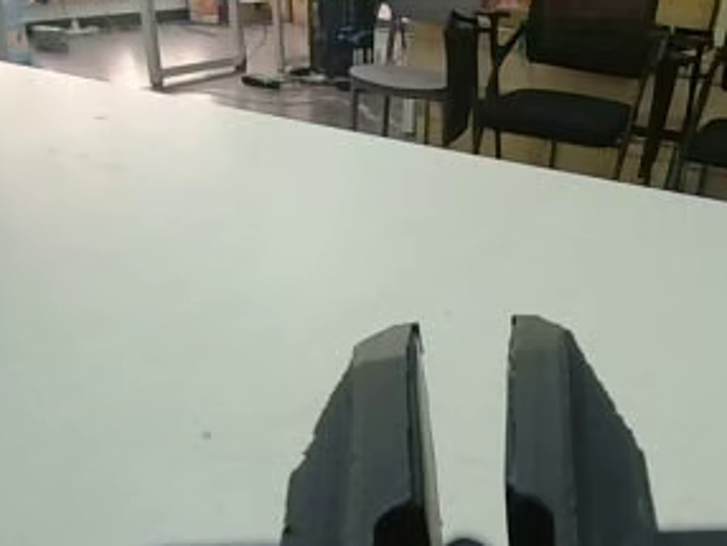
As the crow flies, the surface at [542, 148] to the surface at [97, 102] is 85.6 in.
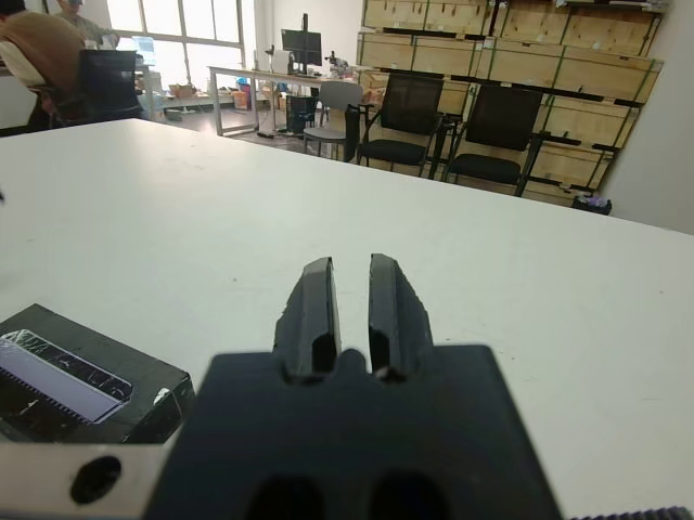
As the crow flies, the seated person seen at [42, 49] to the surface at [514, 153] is 114.8 in.
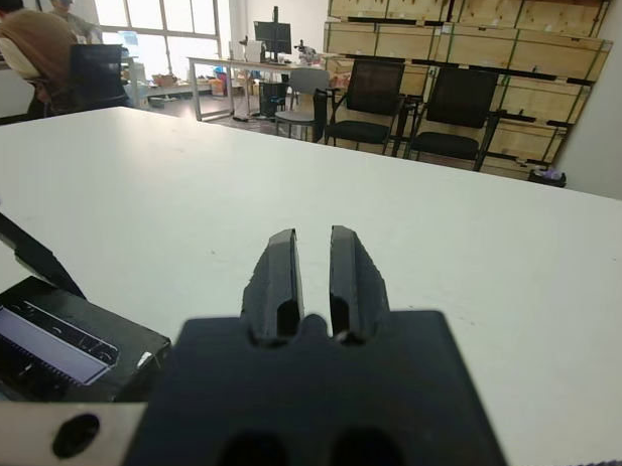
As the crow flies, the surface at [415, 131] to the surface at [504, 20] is 42.5 in.
